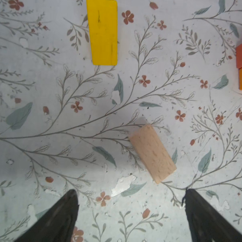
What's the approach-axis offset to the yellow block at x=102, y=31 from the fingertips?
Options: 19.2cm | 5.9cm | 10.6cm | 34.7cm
10.6cm
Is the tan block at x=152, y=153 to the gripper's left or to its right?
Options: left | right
right
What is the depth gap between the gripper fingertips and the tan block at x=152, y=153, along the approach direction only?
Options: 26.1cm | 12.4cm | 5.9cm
5.9cm
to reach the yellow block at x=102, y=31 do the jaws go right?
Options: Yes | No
No
